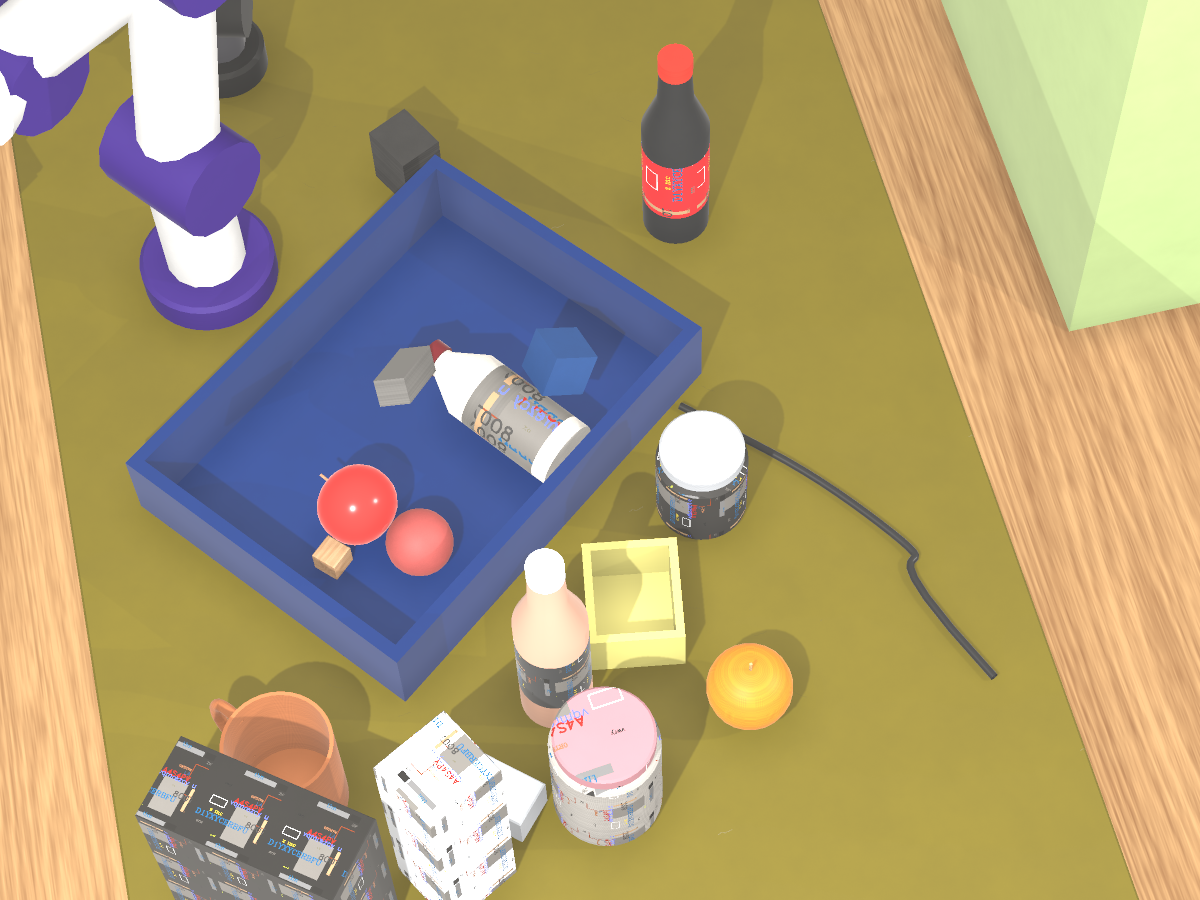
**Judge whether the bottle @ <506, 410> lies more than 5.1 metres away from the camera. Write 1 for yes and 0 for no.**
0

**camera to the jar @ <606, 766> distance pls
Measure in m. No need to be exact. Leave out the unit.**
2.0

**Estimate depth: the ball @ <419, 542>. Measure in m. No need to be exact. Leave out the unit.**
2.2

